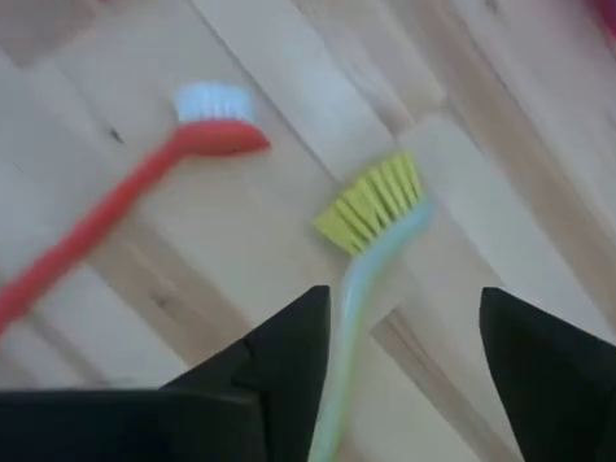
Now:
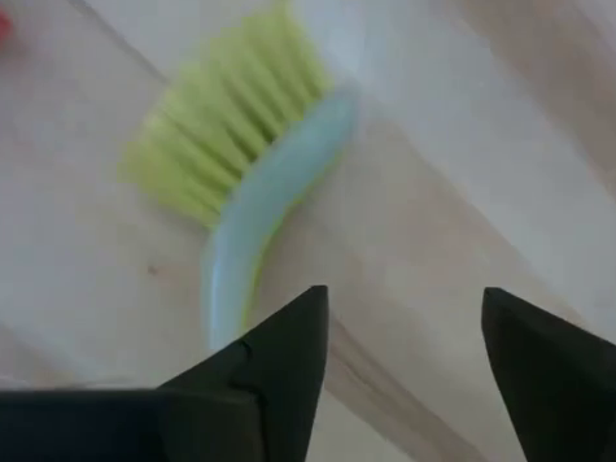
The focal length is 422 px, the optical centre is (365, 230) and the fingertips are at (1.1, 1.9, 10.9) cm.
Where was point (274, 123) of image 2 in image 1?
[396, 211]
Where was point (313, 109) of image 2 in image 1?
[415, 207]
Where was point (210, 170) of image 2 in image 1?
[361, 229]
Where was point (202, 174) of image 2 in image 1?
[357, 230]
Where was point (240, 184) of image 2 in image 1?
[374, 239]
